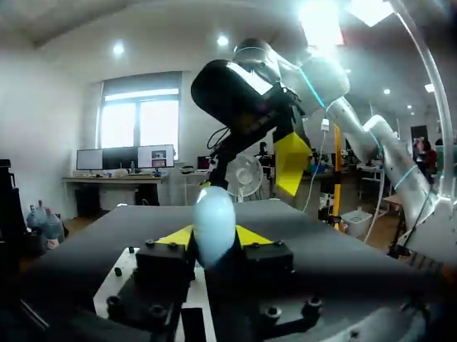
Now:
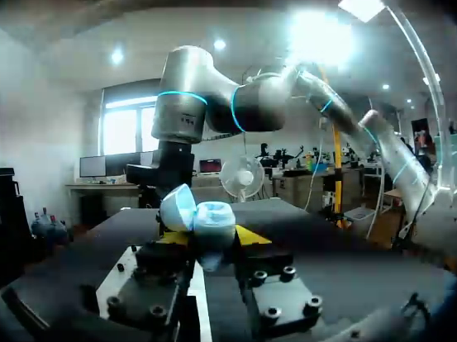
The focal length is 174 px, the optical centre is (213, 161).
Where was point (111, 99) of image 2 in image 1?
[111, 92]
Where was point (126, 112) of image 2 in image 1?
[125, 105]
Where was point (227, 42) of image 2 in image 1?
[230, 39]
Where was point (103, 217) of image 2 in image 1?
[99, 212]
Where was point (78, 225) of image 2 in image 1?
[74, 218]
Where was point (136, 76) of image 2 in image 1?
[137, 69]
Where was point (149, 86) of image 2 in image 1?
[148, 79]
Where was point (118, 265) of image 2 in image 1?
[115, 267]
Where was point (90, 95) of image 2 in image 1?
[89, 87]
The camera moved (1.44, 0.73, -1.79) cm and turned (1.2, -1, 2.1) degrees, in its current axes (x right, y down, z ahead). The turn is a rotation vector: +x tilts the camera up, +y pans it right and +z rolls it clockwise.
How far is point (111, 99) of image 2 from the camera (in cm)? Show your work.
Match in image 1: (111, 92)
Lens distortion: too large to triangulate
Depth: about 276.5 cm
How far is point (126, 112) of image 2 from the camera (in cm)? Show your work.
Match in image 1: (125, 105)
Lens distortion: too large to triangulate
Depth: about 288.8 cm
